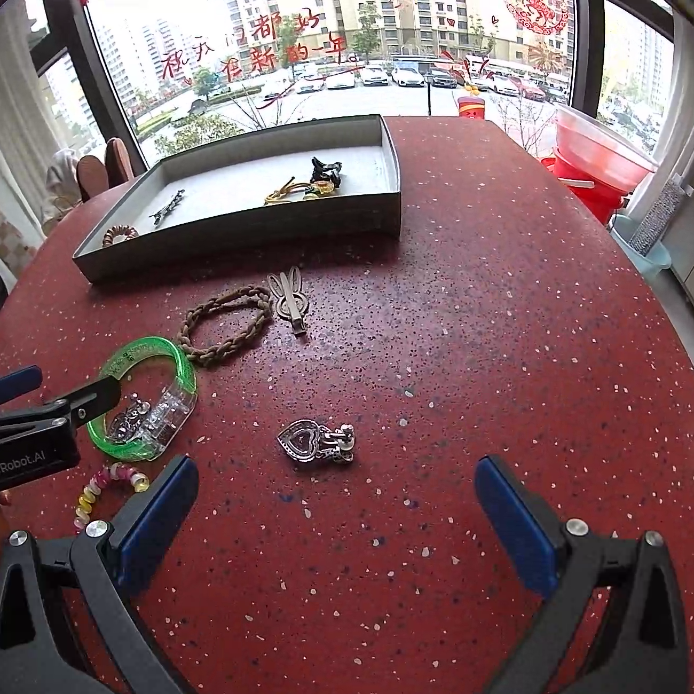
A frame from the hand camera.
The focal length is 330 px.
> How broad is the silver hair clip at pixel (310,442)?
About 1.7 cm.
